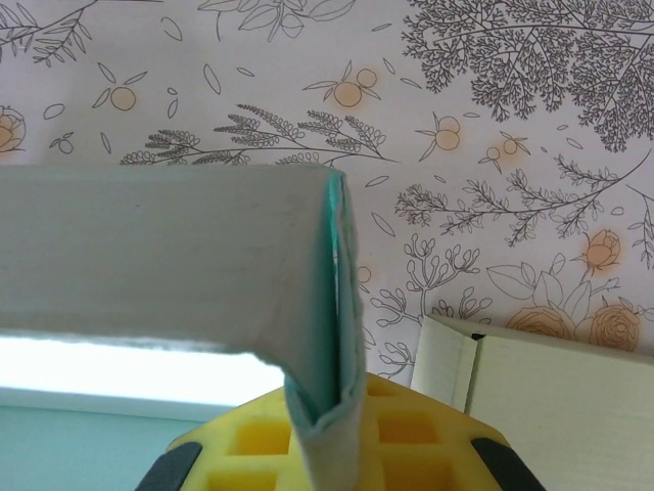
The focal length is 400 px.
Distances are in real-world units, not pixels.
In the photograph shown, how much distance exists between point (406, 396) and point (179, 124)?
13.4cm

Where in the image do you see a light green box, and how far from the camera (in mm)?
(552, 399), 138 mm

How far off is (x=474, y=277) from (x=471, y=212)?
0.03 meters

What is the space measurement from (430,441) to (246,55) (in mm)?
155

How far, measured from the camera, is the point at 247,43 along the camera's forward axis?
16.2 centimetres

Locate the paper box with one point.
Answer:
(322, 337)

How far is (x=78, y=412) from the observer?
14.4 cm

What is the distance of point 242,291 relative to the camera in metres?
0.06

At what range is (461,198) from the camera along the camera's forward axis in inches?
6.96

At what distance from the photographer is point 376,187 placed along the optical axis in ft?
0.56

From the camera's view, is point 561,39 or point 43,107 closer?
point 43,107

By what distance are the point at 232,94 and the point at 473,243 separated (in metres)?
0.12

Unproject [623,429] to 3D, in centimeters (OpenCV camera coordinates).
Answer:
(10.6, 6.6, 14.3)

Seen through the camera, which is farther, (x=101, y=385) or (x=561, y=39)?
(x=561, y=39)

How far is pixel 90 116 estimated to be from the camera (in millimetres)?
153

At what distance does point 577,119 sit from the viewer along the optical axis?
0.19 metres

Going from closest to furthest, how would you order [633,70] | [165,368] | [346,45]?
1. [165,368]
2. [346,45]
3. [633,70]

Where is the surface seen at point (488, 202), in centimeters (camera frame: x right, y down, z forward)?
(7.1, -1.9, 17.9)

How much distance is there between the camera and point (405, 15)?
0.565 ft
